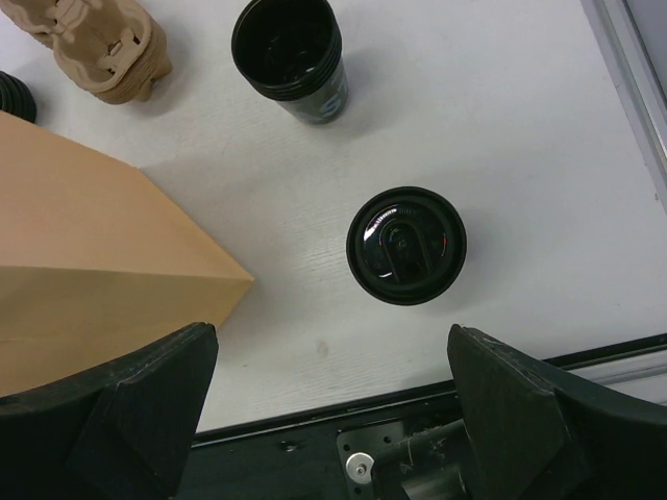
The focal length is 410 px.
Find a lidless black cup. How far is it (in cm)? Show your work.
Location: (289, 47)
Opposite edges: (235, 62), (342, 62)
Size in the image = 342 − 235 = 107 px
True size ≈ 8.8 cm
Distance = focal length × true size ÷ size in the image = 410 × 8.8 ÷ 107 = 33.7 cm
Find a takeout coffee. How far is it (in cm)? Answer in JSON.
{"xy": [406, 245], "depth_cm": 30.0}
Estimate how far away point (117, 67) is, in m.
0.468
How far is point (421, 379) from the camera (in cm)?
39.5
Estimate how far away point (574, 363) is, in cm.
36.5
